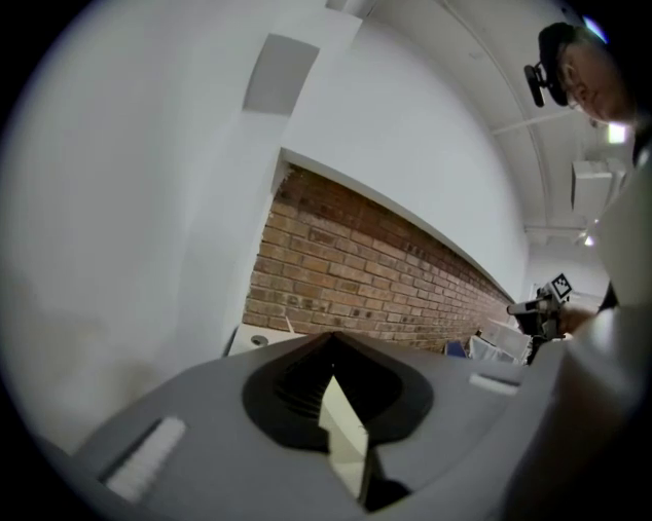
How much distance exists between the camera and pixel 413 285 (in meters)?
0.839

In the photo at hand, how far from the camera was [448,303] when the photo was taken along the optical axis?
1.005 metres

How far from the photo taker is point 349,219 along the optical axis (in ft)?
2.172

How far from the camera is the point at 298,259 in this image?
61.7 cm

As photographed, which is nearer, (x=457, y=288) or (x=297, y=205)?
(x=297, y=205)

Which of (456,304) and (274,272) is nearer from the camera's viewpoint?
(274,272)

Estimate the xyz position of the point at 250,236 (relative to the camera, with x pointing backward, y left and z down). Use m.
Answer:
(-0.462, 0.241, -0.075)

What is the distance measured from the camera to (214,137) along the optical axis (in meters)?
0.264

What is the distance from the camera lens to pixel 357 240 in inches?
27.04

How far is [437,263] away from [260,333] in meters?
1.085

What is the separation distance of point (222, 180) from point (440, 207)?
34.85 inches

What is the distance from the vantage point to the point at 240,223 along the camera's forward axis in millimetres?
367

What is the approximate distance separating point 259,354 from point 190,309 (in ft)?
1.341

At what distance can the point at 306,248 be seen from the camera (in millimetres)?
622

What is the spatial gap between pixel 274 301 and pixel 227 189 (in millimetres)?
443

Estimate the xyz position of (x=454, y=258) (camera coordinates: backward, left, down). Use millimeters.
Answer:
(-953, -950, -14)

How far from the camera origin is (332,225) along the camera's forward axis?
64.3 centimetres

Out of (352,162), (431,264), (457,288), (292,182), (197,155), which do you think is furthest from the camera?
(457,288)

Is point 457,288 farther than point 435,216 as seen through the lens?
Yes

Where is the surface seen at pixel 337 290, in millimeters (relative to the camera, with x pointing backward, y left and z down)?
(-687, -53, 135)

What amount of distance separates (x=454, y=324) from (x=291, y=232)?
1537 millimetres

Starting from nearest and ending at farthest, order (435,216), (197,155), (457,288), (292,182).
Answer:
(197,155), (292,182), (435,216), (457,288)

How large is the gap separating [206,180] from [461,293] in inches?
67.27
